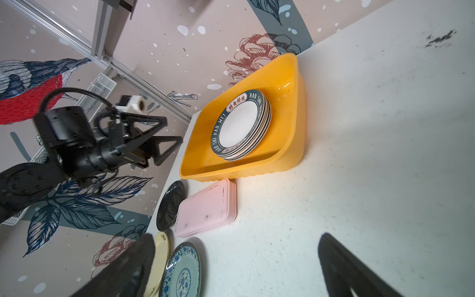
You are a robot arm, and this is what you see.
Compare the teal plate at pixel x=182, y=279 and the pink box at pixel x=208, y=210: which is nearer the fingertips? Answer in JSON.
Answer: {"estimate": "pink box"}
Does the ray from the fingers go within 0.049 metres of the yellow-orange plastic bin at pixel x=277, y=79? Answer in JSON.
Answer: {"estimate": false}
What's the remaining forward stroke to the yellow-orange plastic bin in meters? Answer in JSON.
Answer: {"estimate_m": 0.365}
